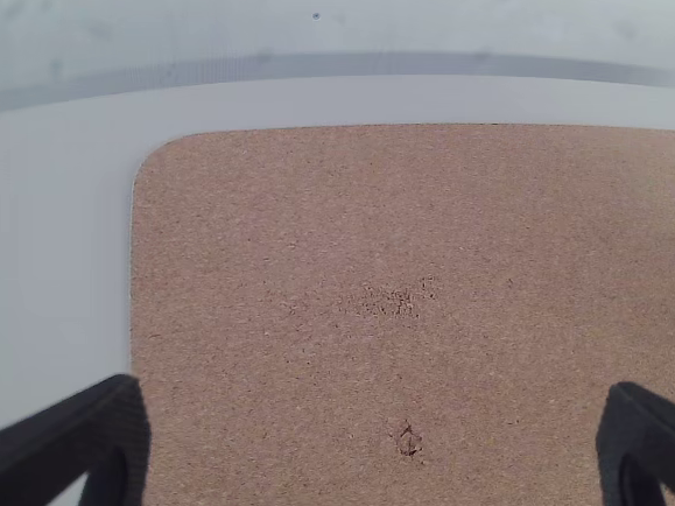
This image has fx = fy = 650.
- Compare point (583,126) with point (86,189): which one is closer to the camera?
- point (86,189)
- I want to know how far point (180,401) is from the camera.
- 27.1 cm
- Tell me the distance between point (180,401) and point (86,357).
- 5.1 cm
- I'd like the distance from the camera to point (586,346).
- 30.7 cm
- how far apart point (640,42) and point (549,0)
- 16.8 cm
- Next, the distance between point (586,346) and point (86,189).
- 28.1 cm
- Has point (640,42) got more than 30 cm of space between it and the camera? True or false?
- true
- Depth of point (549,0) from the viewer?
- 67.7 cm
